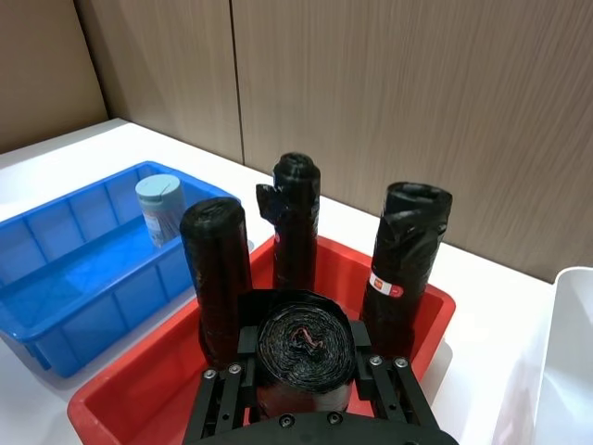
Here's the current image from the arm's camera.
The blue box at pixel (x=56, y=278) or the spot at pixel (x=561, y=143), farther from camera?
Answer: The blue box at pixel (x=56, y=278)
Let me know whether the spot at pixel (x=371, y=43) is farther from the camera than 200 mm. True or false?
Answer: True
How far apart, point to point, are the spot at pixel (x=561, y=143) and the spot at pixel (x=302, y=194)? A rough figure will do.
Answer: Approximately 260 mm
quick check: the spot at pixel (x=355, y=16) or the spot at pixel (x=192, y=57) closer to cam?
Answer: The spot at pixel (x=355, y=16)
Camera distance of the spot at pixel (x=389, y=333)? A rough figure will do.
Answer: Approximately 294 mm
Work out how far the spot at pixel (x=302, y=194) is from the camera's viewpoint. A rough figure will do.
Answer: Approximately 294 mm
